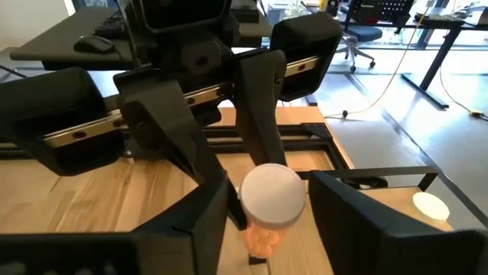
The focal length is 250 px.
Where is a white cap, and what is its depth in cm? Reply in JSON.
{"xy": [271, 190], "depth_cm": 10.0}
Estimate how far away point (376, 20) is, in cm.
189.7
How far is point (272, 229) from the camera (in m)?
0.097
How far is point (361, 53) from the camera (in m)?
3.164
